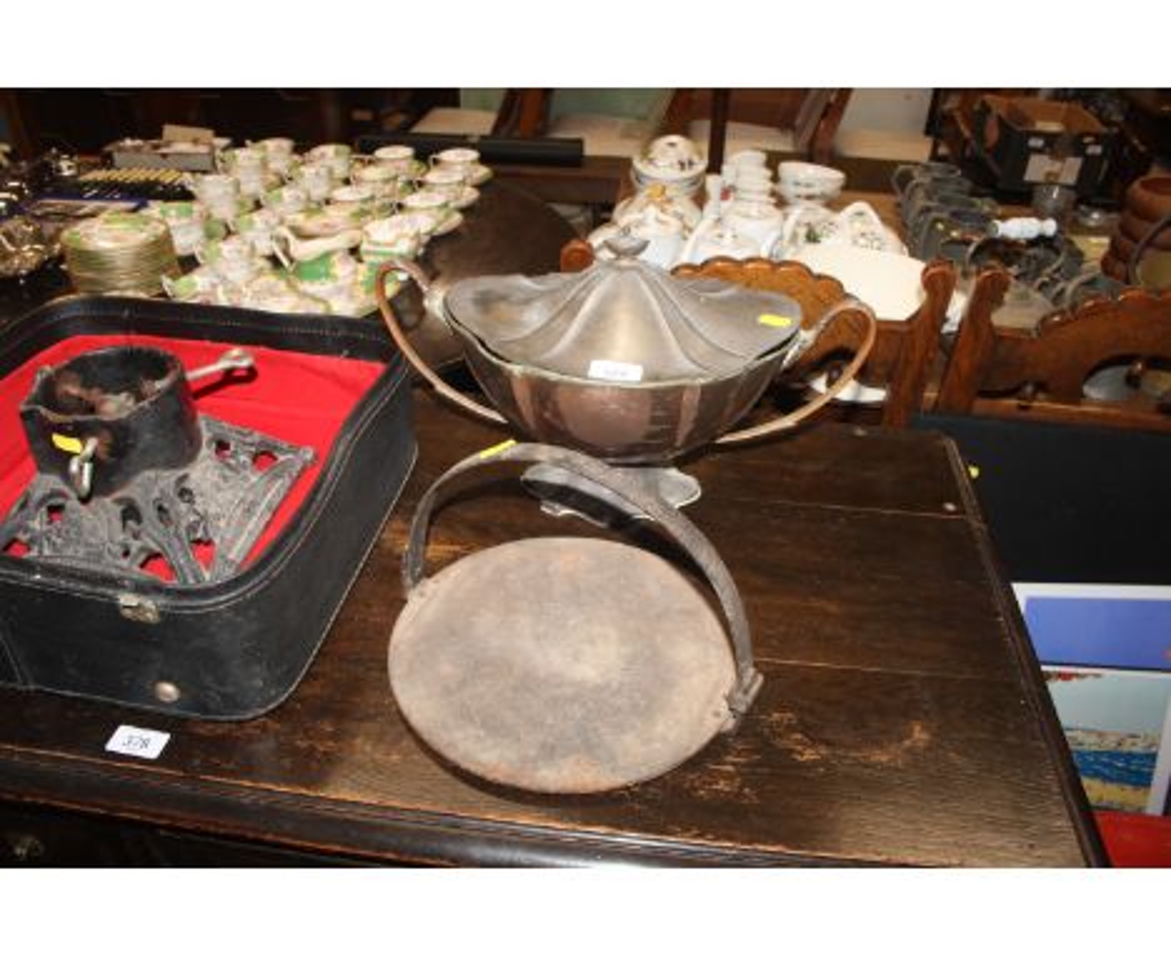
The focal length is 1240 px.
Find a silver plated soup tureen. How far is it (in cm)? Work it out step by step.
Location: (626, 356)
Endpoints: (391, 331), (851, 376)
Size in the image = sqrt((851 - 391)^2 + (376 - 331)^2) = 462 px
Physical size: about 37.1 cm
Distance from the camera = focal length * physical size / size in the image = 1240 * 37.1 / 462 = 99.6 cm
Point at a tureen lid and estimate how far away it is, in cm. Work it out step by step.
Location: (624, 321)
Endpoints: (449, 311), (796, 329)
Size in the image = sqrt((796 - 449)^2 + (329 - 311)^2) = 347 px
Physical size: about 28.4 cm
Distance from the camera = focal length * physical size / size in the image = 1240 * 28.4 / 347 = 101.5 cm
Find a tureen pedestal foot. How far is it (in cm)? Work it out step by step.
Location: (604, 501)
Endpoints: (531, 491), (699, 491)
Size in the image = 699 - 531 = 168 px
Physical size: about 16.0 cm
Distance from the camera = focal length * physical size / size in the image = 1240 * 16.0 / 168 = 118.1 cm
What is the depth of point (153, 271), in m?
1.49
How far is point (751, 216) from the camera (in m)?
1.49
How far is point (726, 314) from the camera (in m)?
1.03
